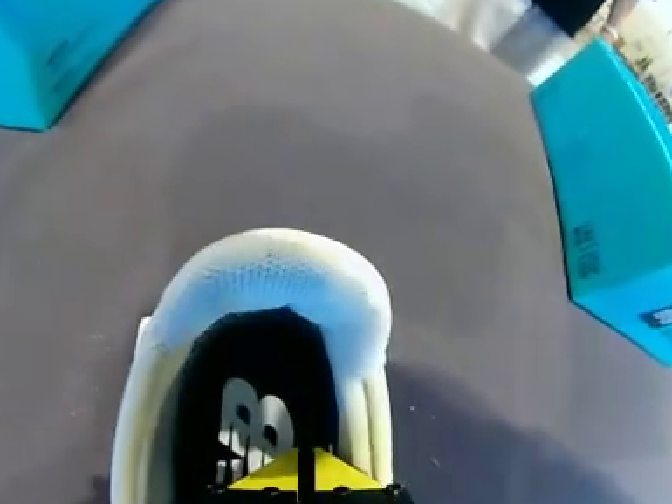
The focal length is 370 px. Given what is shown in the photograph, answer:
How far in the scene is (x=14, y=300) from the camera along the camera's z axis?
0.417ft

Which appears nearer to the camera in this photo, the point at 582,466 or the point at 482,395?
the point at 482,395

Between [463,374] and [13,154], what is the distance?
1.010 feet

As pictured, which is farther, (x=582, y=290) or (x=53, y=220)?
(x=582, y=290)

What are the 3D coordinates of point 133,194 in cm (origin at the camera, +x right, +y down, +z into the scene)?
(-10.5, -3.4, 17.1)

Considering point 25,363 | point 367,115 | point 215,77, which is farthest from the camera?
point 367,115

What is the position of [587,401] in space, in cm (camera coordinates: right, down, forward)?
(23.2, 12.2, 25.5)

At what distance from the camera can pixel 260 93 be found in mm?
229

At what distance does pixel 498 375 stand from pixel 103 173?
0.27 meters

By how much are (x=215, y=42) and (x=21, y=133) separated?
15.1cm

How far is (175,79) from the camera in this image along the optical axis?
0.21m

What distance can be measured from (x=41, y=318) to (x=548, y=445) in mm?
340

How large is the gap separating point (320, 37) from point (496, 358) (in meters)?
0.29

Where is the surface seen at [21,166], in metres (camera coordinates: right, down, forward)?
(-0.176, -0.060, 0.150)

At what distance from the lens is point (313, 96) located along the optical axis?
246mm

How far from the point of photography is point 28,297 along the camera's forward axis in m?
0.13

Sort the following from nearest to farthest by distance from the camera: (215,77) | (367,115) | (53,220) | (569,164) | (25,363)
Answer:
(25,363) → (53,220) → (215,77) → (367,115) → (569,164)

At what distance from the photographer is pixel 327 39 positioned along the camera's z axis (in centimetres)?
28.3

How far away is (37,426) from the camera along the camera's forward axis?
0.364 feet

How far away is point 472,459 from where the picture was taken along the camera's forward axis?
0.19 m

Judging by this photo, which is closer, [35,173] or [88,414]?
[88,414]

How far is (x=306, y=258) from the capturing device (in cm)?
8.8

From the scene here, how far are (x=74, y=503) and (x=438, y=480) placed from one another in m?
0.20
